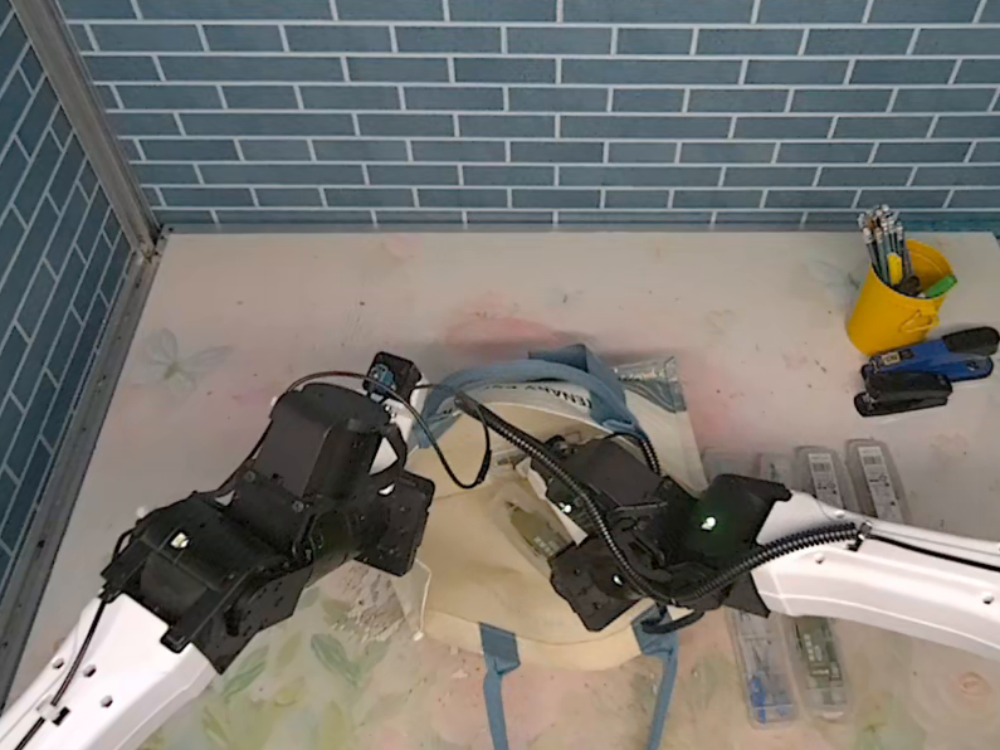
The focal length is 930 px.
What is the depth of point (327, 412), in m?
0.54
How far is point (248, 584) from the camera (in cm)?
49.0
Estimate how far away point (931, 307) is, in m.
1.04
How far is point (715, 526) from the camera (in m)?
0.60
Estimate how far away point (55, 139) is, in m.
1.08
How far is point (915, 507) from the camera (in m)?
0.98
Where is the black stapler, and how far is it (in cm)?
(886, 391), 104.8 cm
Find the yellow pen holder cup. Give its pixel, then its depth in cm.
(883, 320), 104.6 cm
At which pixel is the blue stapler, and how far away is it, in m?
(967, 352), 1.072 m
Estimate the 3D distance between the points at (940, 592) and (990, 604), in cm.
2.6
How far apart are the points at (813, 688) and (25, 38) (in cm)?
105.7
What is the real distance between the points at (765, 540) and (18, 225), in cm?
86.1
